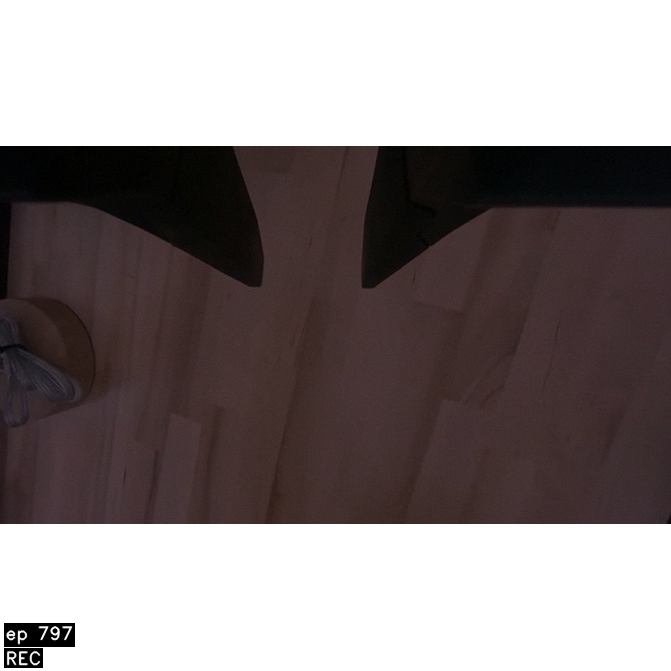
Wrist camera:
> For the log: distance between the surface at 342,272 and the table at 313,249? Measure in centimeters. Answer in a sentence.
In the real scene, the surface at 342,272 and the table at 313,249 are separated by 3.5 cm, point to point.
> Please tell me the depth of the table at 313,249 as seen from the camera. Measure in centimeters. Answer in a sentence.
From the viewpoint of this photo, the table at 313,249 is 31.7 cm away.
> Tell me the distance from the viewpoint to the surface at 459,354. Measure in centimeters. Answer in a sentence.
The surface at 459,354 has a depth from the camera of 29.8 cm.
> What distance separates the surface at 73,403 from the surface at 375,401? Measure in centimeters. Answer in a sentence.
The segment joining the surface at 73,403 and the surface at 375,401 has a length of 34.0 cm.
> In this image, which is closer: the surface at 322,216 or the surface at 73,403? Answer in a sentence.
Between the surface at 322,216 and the surface at 73,403, the one closer to the camera is the surface at 322,216.
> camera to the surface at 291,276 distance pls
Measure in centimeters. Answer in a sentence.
In this image, the depth of the surface at 291,276 is roughly 32.6 cm.
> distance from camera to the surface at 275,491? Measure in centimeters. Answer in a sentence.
In camera coordinates, the surface at 275,491 has a depth of 35.7 cm.
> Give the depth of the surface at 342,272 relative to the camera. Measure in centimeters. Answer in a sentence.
The surface at 342,272 appears at a camera distance of 31.3 cm.
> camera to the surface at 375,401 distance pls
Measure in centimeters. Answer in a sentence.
Seen from the camera, the surface at 375,401 lies at a depth of 32.1 cm.
